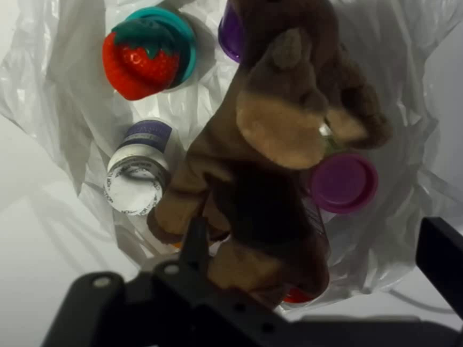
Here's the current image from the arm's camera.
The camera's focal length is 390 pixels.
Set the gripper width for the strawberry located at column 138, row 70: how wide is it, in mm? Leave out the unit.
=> 41
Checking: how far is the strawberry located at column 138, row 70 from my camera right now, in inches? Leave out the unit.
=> 8.6
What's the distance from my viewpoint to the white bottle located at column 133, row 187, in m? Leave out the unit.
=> 0.261
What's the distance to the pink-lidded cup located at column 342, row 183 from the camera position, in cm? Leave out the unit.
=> 29.7
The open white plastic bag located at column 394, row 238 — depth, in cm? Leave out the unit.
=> 29.3
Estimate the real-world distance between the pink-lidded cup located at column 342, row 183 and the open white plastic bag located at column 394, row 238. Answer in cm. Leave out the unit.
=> 5.5
